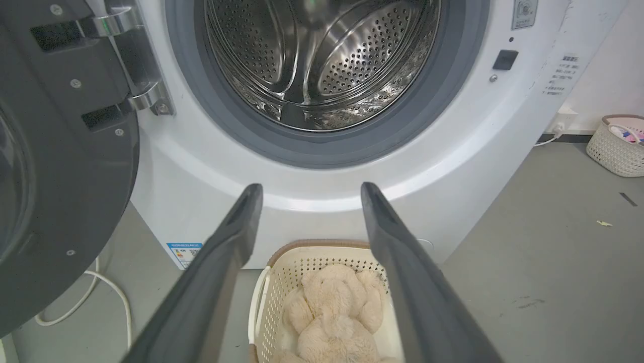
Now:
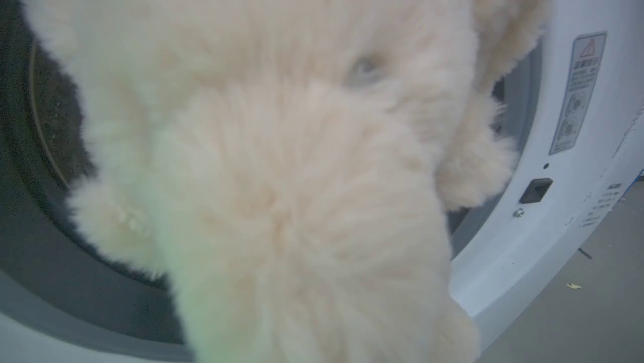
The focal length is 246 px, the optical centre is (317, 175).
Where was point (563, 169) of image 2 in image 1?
[528, 43]
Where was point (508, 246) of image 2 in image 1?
[490, 108]
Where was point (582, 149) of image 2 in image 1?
[539, 27]
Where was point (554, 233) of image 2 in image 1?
[524, 97]
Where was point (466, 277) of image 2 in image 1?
[458, 131]
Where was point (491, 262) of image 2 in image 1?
[478, 121]
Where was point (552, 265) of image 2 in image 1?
[522, 123]
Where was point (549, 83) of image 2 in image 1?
out of view
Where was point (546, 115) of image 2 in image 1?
out of view
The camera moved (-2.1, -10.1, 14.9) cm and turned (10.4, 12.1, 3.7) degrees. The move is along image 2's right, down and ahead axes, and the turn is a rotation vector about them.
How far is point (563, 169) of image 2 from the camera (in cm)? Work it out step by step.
Match in image 1: (528, 43)
Lens distortion: too large to triangulate
Depth ≈ 17.2 cm
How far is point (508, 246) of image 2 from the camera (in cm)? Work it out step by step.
Match in image 1: (490, 108)
Lens distortion: too large to triangulate
Depth ≈ 21.2 cm
